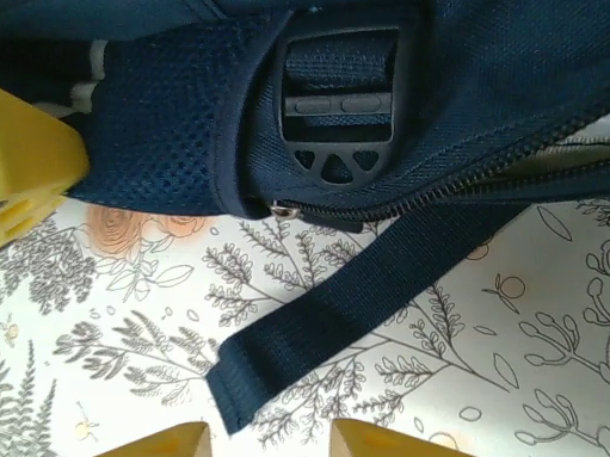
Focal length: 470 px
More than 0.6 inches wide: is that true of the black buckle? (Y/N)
Y

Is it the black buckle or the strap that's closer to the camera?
black buckle

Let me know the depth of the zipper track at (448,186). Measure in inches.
4.0

